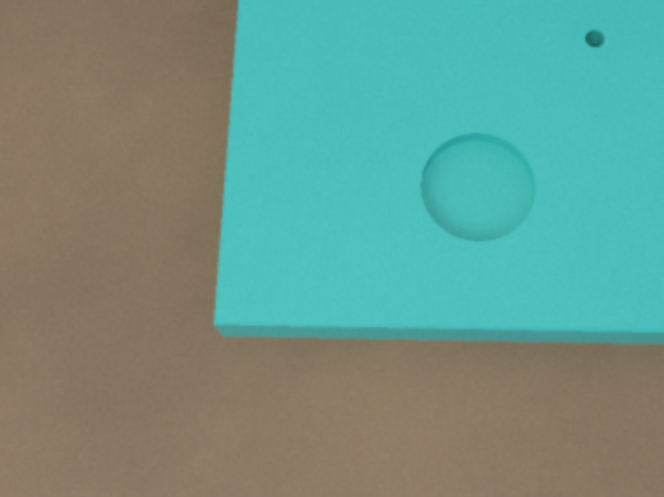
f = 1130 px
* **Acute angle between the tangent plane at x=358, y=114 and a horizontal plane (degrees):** 0
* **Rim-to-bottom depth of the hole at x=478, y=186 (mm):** 5
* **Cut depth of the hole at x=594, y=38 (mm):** 6
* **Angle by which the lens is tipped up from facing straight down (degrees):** 16
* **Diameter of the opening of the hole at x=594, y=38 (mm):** 4
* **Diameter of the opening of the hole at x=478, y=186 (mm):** 25
